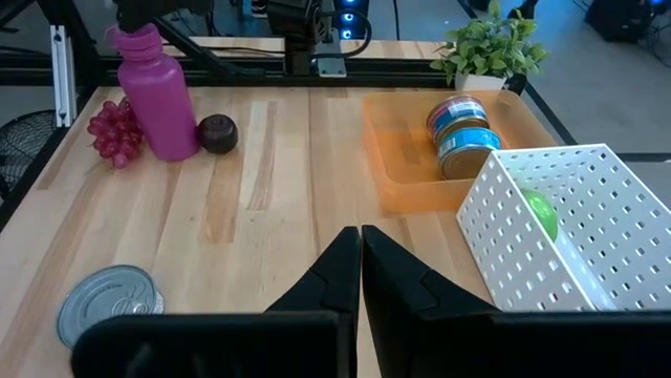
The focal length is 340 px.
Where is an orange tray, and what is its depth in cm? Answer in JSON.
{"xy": [413, 188], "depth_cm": 40.8}
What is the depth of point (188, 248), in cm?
40.3
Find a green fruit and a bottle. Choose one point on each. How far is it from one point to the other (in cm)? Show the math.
Green fruit: at (541, 206), depth ~ 37.1 cm
Bottle: at (152, 82), depth ~ 40.1 cm
Difference across the image ~ 46.5 cm
Depth difference = 40.1 - 37.1 = 3.0 cm
Distance = sqrt(difference across the image**2 + depth difference**2) = sqrt(46.5**2 + 3.0**2) = 46.6 cm
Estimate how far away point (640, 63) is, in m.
2.562
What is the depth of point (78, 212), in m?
0.426
